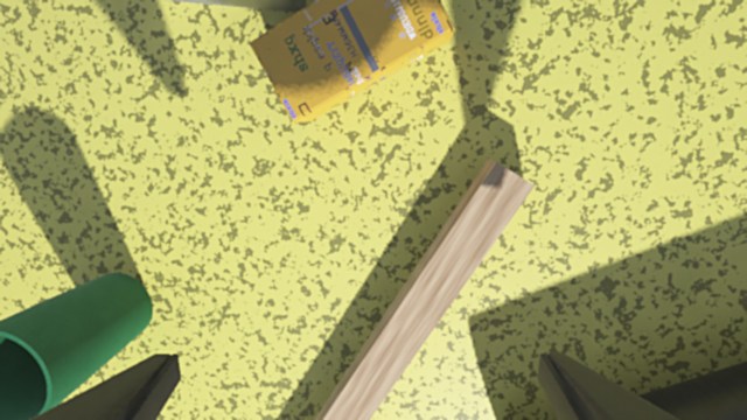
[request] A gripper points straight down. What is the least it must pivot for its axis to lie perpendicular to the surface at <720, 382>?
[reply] 80°
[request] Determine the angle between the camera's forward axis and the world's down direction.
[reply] 13°
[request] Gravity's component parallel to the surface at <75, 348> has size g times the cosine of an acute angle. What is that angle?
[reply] 2°
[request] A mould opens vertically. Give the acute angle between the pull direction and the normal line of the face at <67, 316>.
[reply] 88°
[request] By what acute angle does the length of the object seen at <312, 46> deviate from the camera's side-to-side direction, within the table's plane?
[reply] 29°
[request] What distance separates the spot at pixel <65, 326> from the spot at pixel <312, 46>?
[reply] 4.8 inches
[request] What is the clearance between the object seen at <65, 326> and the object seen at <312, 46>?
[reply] 3.9 inches
